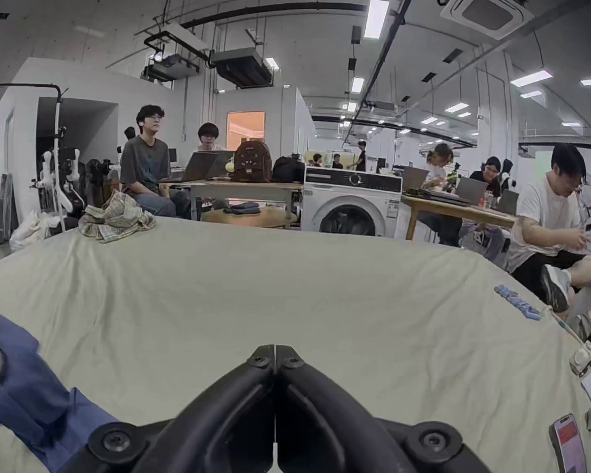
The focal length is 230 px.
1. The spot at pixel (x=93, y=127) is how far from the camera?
About 3.39 m.
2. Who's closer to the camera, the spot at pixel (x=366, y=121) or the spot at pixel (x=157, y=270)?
The spot at pixel (x=157, y=270) is the nearer one.
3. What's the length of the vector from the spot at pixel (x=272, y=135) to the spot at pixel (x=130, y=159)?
It comes to 5.03 m.
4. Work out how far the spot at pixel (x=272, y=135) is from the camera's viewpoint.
5.88 m or so.
